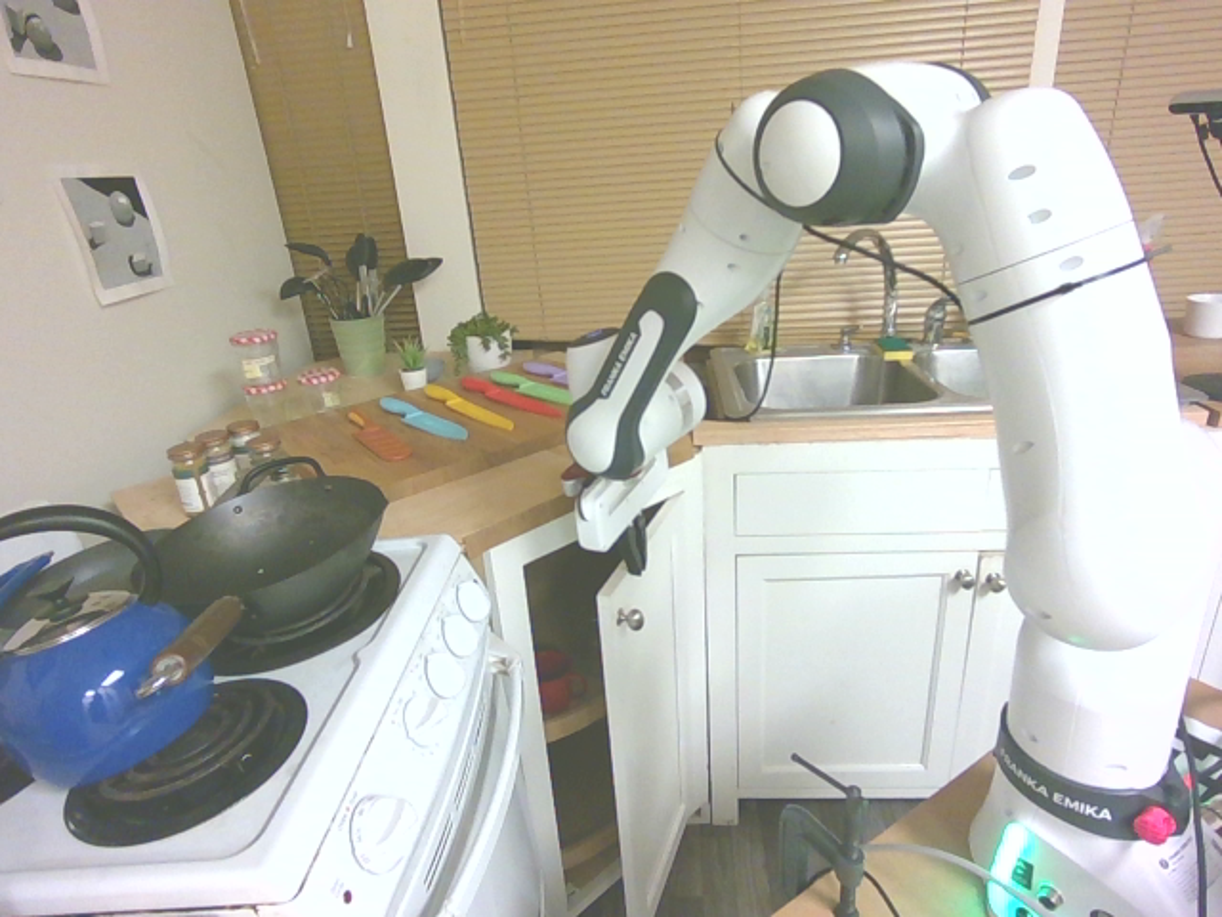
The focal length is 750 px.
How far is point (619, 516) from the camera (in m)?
0.985
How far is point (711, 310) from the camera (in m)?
0.707
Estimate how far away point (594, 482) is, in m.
0.954
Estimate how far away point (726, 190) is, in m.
0.658
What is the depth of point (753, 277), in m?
0.698
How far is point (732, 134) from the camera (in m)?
0.651
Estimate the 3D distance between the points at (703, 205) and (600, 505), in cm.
39.9
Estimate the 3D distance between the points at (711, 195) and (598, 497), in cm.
40.2
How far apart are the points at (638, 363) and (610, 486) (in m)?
0.250
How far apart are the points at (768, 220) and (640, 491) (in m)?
0.458
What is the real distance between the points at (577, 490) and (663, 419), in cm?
15.7
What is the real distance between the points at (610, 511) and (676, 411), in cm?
18.0
